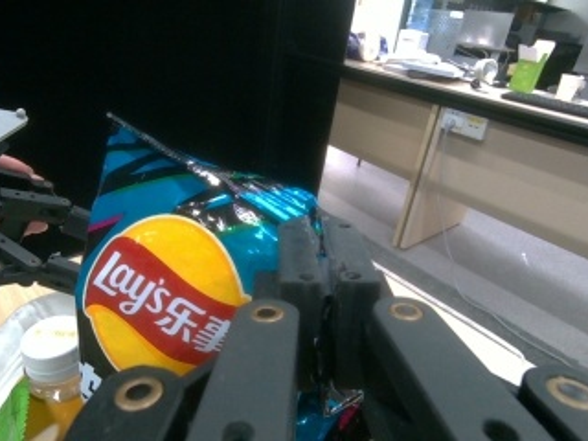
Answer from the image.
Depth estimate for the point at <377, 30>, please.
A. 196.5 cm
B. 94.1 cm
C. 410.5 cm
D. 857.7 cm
A
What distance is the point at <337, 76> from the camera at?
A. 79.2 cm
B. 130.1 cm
B
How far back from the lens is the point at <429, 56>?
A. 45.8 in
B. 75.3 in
B
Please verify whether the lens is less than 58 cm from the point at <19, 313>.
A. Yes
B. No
A
